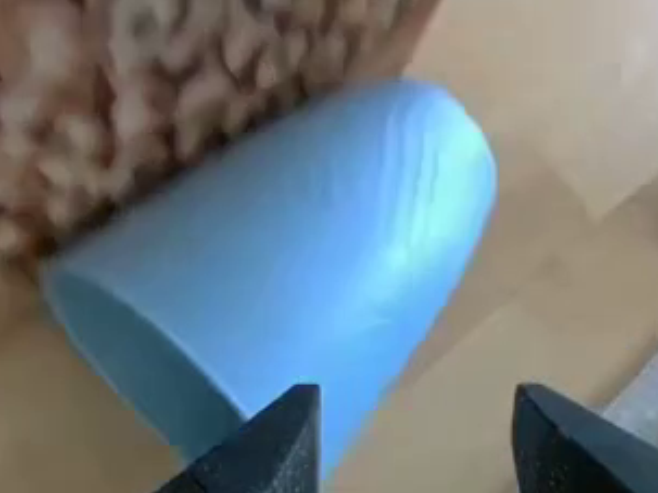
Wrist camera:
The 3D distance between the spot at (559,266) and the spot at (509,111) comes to six centimetres.
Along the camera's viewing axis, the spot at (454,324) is twenty-three centimetres out.
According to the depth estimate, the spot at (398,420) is twenty-one centimetres from the camera.
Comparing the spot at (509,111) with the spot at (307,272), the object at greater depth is the spot at (509,111).
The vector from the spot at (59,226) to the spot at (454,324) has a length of thirteen centimetres.
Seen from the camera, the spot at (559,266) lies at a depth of twenty-five centimetres.
